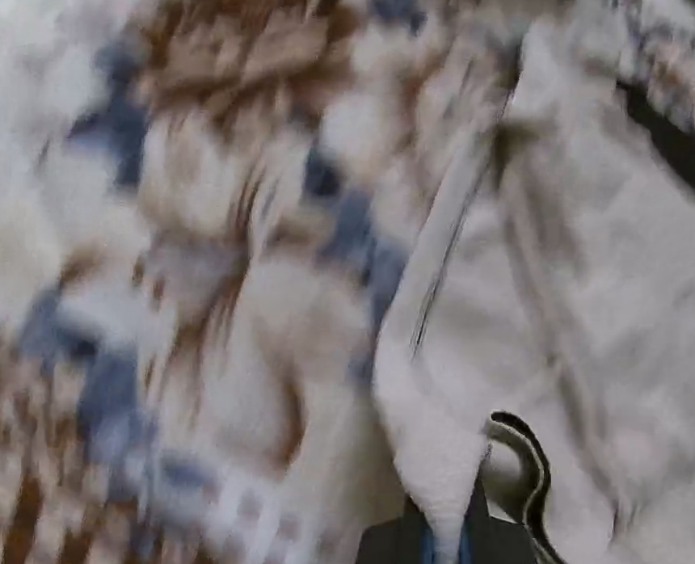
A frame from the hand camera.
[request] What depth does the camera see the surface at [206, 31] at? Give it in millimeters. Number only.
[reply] 265
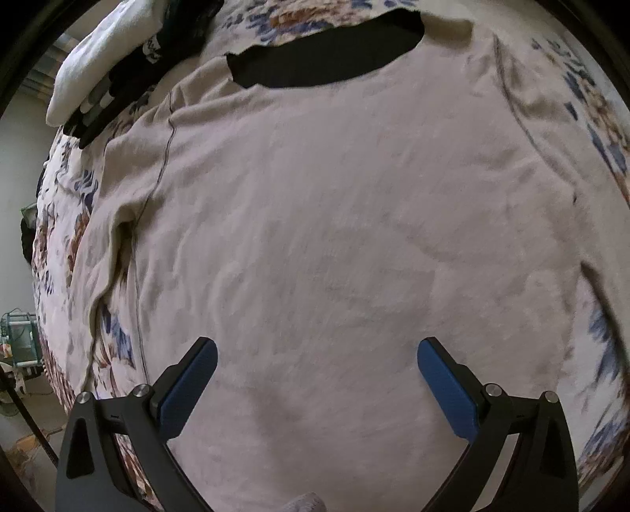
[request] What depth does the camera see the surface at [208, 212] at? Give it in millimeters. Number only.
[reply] 149
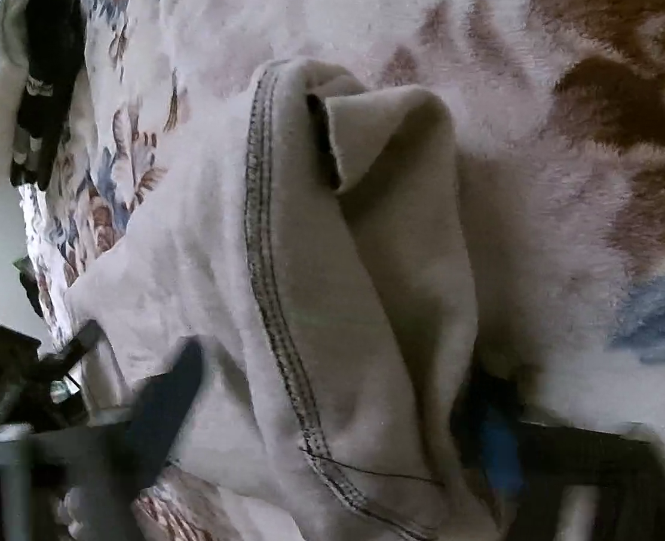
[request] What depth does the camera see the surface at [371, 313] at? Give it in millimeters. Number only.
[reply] 76
